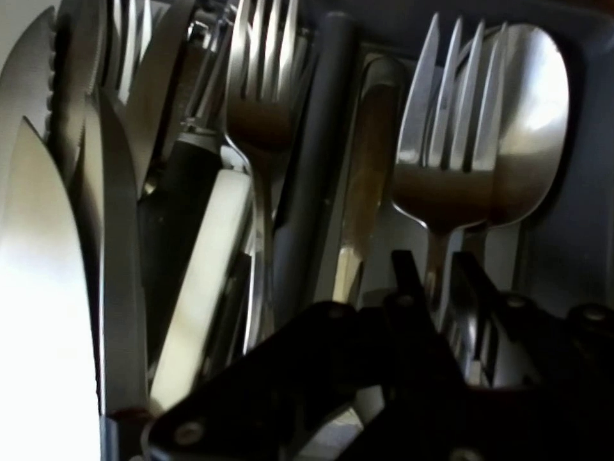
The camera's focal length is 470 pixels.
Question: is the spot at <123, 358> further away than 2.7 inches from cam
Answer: yes

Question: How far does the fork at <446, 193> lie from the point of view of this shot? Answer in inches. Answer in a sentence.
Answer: Seen from the camera, the fork at <446, 193> lies at a depth of 7.0 inches.

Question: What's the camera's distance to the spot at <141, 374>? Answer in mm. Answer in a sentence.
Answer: The z-distance from the camera to the spot at <141, 374> is 174 millimetres.

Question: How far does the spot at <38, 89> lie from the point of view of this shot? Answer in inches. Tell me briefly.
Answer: The spot at <38, 89> is at a depth of 7.3 inches.

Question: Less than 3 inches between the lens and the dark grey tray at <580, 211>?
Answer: no

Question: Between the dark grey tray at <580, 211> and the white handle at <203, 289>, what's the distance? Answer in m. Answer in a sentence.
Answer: The distance of the dark grey tray at <580, 211> from the white handle at <203, 289> is about 0.148 metres.

